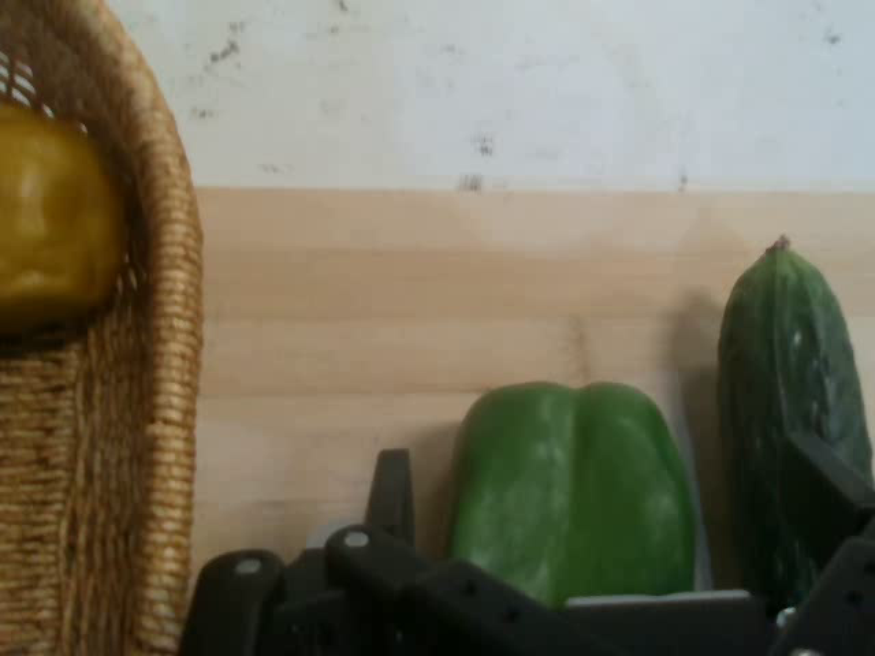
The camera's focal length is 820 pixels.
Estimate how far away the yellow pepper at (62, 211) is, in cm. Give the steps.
Real size ≈ 5.0 cm
Edges: (62, 123), (62, 321)
Apparent size = 321 - 123 = 198 px
Distance = focal length * real size / apparent size = 820 * 5.0 / 198 = 20.7 cm
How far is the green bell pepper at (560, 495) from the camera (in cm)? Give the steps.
Real size ≈ 5.7 cm
Edges: (455, 495), (689, 495)
Apparent size = 689 - 455 = 234 px
Distance = focal length * real size / apparent size = 820 * 5.7 / 234 = 20.0 cm
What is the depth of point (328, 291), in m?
0.27
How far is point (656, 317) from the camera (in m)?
0.28
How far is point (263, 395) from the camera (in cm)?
25.4
